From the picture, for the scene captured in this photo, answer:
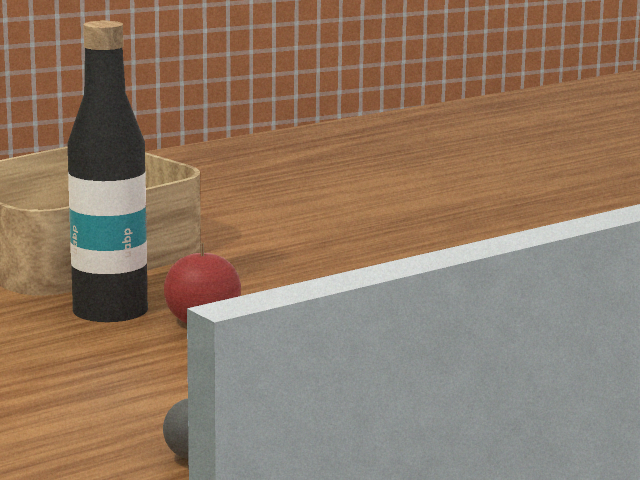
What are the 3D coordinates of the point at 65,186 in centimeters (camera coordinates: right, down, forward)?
(-23.5, -4.9, 161.5)

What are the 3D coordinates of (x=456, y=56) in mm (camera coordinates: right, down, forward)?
(346, -465, 4426)

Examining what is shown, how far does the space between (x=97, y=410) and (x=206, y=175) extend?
0.62 meters

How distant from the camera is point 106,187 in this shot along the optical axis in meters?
1.34

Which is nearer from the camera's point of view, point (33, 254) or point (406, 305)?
point (406, 305)

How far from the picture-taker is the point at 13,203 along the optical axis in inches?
62.11

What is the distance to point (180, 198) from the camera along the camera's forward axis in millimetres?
1504

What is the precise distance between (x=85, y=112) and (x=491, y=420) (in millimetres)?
623

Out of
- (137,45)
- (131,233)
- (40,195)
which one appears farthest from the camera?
(137,45)

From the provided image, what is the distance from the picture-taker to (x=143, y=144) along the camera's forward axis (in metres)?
1.35

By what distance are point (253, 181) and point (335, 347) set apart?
1.05 meters

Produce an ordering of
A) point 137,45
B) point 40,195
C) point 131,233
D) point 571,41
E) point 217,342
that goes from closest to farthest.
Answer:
point 217,342, point 131,233, point 40,195, point 137,45, point 571,41

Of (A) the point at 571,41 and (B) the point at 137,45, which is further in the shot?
(A) the point at 571,41

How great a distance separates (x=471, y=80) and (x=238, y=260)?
300.7 cm

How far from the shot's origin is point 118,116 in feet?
4.38

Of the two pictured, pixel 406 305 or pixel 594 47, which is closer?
pixel 406 305

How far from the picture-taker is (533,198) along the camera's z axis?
1.73 metres

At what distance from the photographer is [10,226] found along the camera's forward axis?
1.42 meters

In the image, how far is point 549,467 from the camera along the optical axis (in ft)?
2.73

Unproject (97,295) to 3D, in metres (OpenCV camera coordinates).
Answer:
(-0.174, 0.043, 1.367)

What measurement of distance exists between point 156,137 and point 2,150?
0.37 meters

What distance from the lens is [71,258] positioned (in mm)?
1379

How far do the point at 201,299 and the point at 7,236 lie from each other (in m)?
0.20
